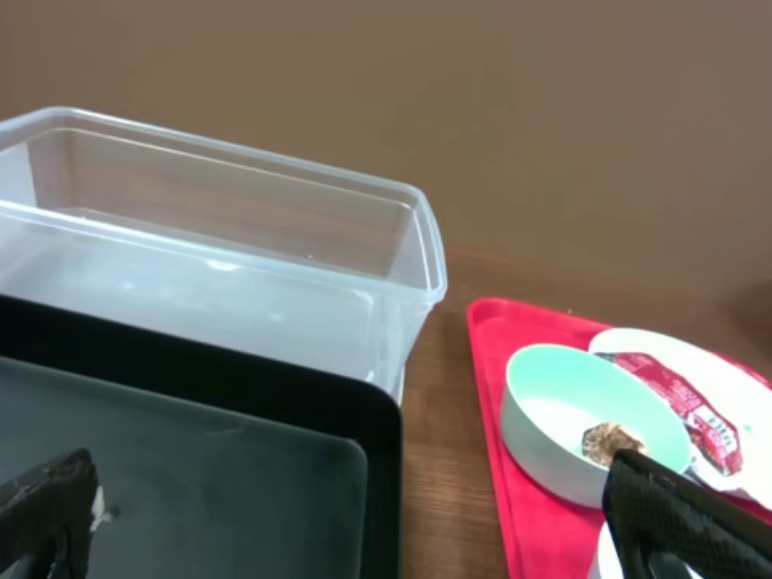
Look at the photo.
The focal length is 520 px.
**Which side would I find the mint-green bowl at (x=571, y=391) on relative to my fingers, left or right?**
right

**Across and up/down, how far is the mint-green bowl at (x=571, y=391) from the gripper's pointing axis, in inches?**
right: 6.3 in, then down: 6.4 in

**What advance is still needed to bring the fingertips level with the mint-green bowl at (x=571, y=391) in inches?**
9.5 in

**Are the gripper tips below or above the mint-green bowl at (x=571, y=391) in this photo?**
below

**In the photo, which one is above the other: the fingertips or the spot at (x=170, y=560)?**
the fingertips

